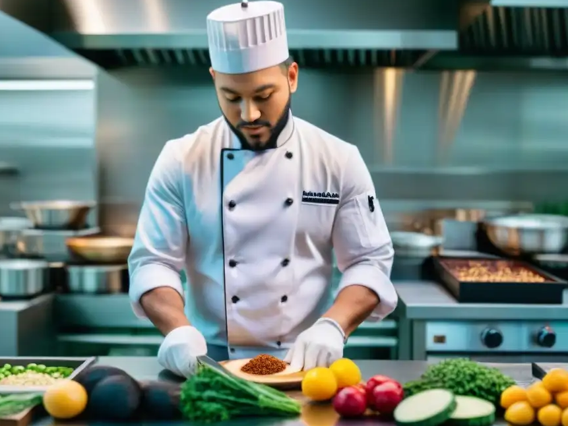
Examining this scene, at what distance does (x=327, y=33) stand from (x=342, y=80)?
80cm

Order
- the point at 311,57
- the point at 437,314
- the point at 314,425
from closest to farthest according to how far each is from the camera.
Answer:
the point at 314,425 → the point at 437,314 → the point at 311,57

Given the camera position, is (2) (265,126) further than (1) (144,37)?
No

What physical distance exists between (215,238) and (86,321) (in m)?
1.61

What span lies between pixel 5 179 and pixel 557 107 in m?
3.33

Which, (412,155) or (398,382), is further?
(412,155)

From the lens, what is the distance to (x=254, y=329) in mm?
2256

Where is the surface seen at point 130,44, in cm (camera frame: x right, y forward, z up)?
(-75, 348, 82)

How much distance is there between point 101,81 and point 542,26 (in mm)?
2558

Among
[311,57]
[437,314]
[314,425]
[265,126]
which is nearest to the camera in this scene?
[314,425]

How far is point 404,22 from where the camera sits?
3734 mm

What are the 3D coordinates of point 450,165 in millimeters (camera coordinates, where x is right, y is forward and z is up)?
(991, 4231, 285)

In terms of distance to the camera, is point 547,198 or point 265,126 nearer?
point 265,126

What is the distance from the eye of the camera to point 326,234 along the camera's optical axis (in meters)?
2.30

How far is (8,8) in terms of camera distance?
2839mm

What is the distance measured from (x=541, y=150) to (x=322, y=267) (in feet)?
7.90

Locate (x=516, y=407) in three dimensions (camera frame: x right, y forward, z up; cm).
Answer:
(50, 152, -41)

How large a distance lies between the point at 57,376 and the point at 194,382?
466 millimetres

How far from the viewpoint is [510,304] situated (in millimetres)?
3205

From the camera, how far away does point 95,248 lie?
369 cm

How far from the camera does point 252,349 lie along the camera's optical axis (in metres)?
2.26

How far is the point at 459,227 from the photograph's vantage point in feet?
13.6

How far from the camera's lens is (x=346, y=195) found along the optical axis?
89.9 inches
